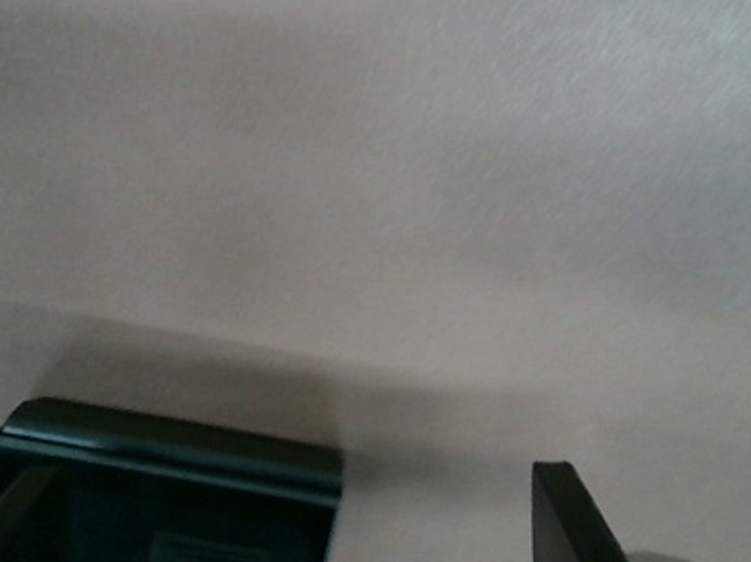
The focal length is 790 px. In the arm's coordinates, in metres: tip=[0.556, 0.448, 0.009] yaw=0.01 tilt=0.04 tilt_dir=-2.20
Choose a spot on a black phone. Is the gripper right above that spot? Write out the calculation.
Black phone: at (176, 548)
Where the gripper would land: (301, 479)
Gap right in the picture ~ -0.025 m
Gap up in the picture ~ -0.012 m
Picture right, in the arm's axes = (cos(yaw), sin(yaw)) = (cos(0.01), sin(0.01)) = (1.000, 0.010)
Picture up, in the arm's axes = (-sin(yaw), cos(yaw)) = (-0.010, 1.000)
Move = gap right * picture right + gap up * picture up = -0.025 * (1.000, 0.010) + (-0.012) * (-0.010, 1.000) = (-0.025, -0.012) m
Target = tip + move = (0.556, 0.448) + (-0.025, -0.012) = (0.531, 0.436) m
Length of the move = sqrt((-0.025)**2 + (-0.012)**2) = 0.028 m
Lined up (within 0.02 m)? 0.028 >= 0.02, so no
